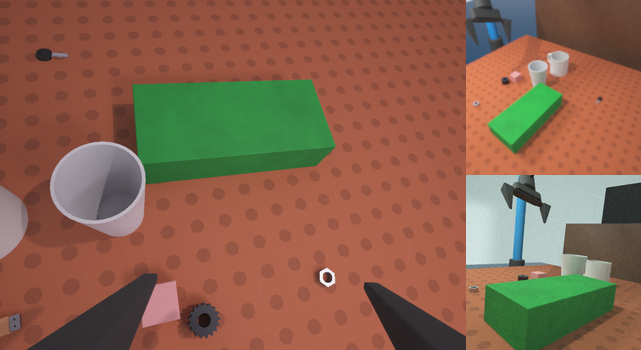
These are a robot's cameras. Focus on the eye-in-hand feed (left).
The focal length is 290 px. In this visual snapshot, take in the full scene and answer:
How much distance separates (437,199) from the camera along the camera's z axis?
439 mm

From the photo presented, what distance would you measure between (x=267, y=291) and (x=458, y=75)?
0.573 meters

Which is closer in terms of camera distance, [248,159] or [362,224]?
[248,159]

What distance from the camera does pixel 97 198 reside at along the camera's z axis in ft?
1.073

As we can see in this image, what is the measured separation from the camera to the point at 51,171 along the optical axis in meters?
0.351

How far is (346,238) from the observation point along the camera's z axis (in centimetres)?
38.6

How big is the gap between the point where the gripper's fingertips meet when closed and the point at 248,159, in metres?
0.223

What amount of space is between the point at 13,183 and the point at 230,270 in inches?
10.86

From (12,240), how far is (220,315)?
0.774 ft

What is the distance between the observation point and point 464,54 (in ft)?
1.977

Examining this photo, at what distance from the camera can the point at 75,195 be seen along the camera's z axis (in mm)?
281

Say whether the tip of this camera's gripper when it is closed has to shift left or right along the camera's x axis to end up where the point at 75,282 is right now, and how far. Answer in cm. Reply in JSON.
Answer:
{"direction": "left", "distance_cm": 18.2}

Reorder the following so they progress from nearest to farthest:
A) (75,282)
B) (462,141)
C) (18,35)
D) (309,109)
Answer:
1. (75,282)
2. (309,109)
3. (18,35)
4. (462,141)

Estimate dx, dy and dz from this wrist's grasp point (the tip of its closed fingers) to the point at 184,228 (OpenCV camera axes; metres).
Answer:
(-0.073, 0.011, 0.208)

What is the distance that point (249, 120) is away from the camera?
362 millimetres

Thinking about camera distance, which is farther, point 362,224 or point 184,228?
point 362,224

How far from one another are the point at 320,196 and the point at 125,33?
1.295ft

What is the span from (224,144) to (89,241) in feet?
0.626

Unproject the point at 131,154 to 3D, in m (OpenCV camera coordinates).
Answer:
(-0.093, -0.018, 0.265)

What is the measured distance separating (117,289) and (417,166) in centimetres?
46.5

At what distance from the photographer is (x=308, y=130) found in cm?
37.2

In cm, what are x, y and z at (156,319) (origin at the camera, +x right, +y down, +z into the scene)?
(-7.4, 13.9, 27.7)

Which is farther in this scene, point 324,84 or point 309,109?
point 324,84

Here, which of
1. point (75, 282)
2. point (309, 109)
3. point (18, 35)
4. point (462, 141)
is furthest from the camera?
point (462, 141)

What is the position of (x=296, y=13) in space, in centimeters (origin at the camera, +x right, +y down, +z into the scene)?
(12.2, -31.2, 55.7)

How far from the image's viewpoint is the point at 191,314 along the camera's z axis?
0.297 metres
